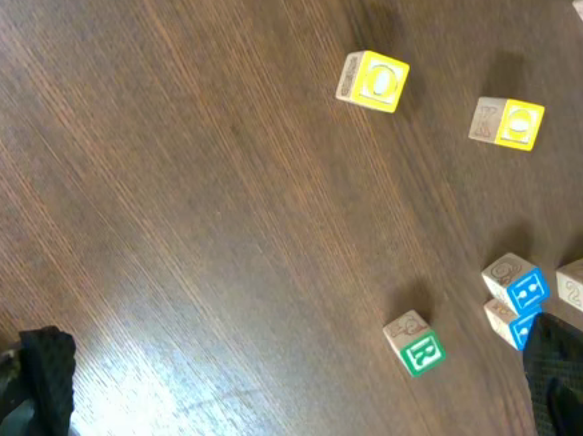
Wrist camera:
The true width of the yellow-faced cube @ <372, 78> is 38 mm.
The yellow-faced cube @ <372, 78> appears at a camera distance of 259 mm.
